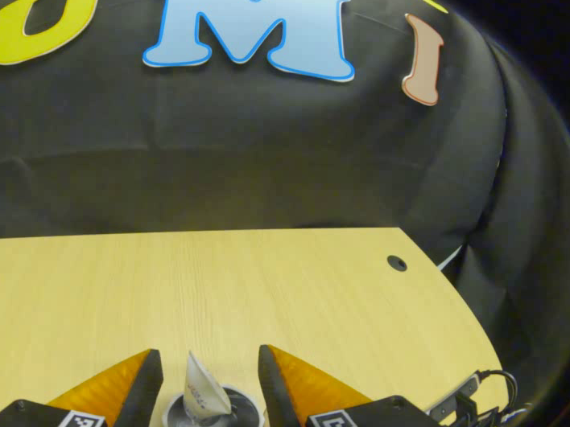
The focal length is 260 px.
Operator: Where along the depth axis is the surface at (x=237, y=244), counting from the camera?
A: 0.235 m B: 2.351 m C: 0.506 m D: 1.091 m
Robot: C
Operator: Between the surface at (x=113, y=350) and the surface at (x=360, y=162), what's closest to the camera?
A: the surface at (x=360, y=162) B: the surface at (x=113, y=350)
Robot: B
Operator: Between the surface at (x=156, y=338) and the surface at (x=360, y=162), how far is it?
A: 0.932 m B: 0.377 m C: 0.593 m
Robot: C
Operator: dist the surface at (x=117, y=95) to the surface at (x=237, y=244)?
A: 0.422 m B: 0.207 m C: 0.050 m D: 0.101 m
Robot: A
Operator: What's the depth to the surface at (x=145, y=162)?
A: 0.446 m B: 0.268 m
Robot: A
